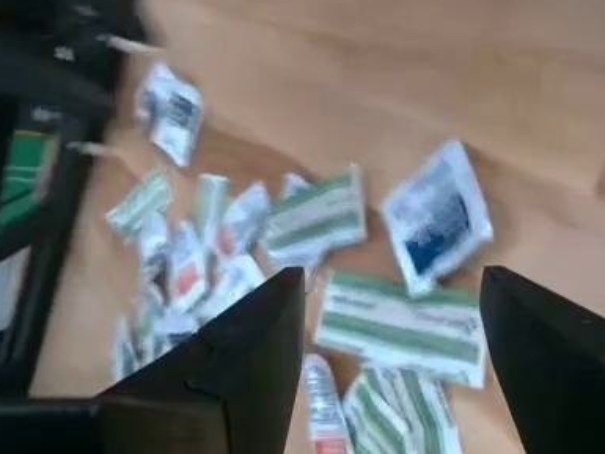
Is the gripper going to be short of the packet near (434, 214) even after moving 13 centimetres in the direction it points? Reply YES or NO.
NO.
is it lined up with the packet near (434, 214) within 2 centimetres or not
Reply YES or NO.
NO.
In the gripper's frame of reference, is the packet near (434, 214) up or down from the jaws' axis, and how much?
Down: 2.5 centimetres.
